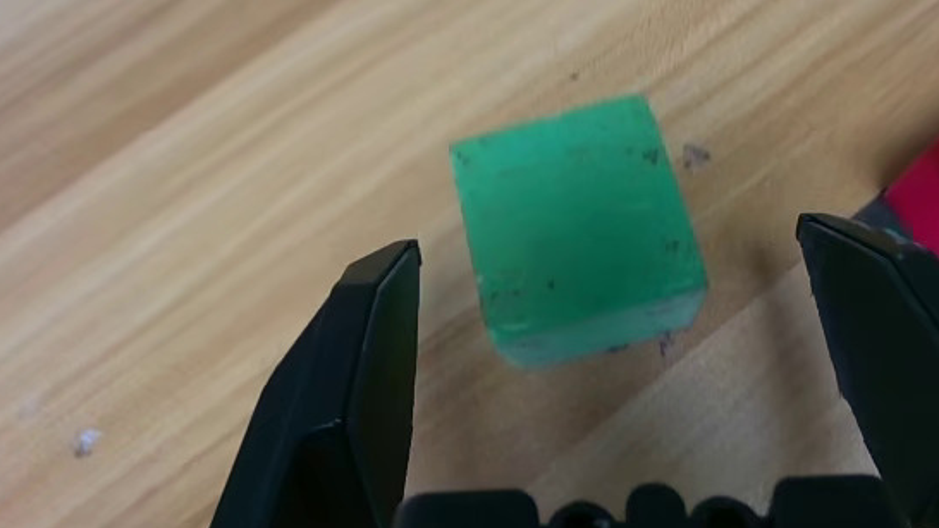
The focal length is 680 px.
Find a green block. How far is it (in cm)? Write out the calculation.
Location: (580, 229)
Edges: (474, 260), (684, 205)
Apparent size = √((684 - 474)² + (260 - 205)²) = 217 px
Physical size ≈ 3.8 cm
Depth = focal length × physical size / apparent size = 680 × 3.8 / 217 = 11.9 cm
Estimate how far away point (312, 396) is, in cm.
7.9
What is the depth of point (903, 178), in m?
0.14
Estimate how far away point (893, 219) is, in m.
0.15
